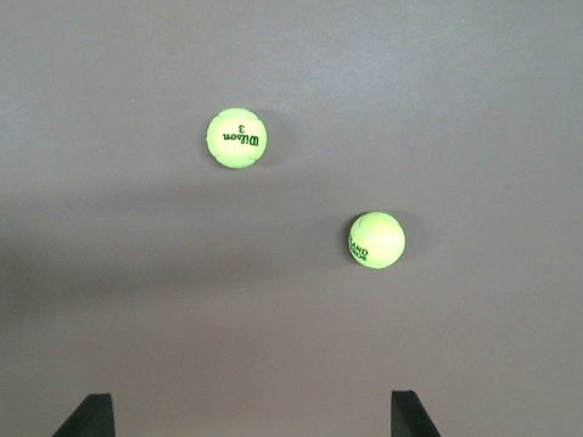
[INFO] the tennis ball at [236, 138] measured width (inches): 2.5
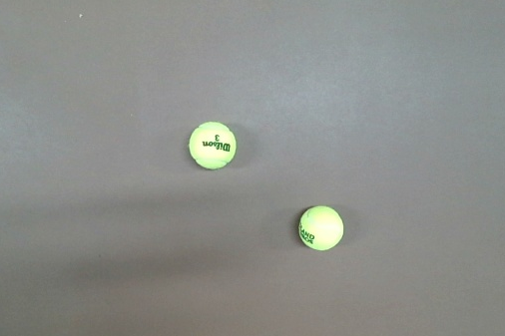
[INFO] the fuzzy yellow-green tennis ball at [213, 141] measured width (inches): 2.6
